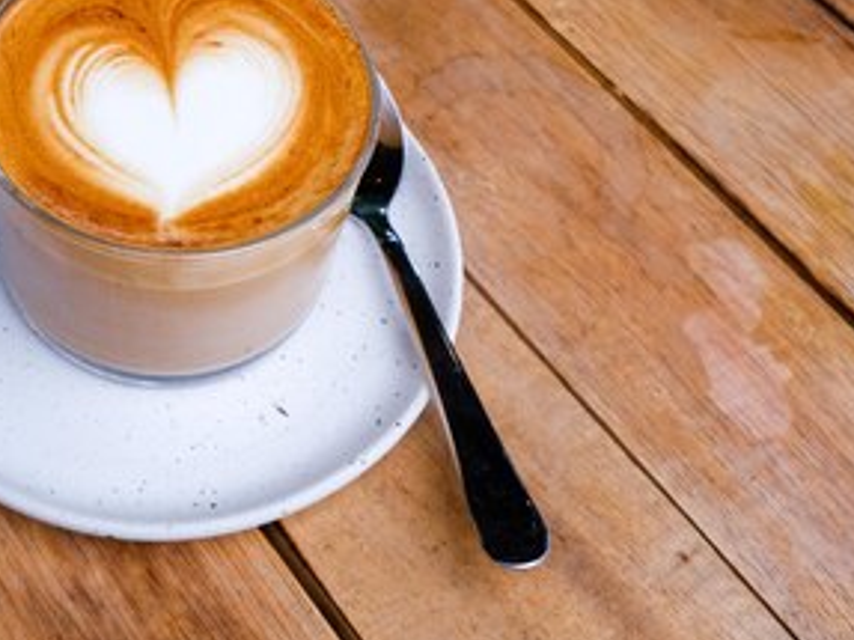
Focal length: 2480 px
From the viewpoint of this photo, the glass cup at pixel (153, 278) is 535 mm away.
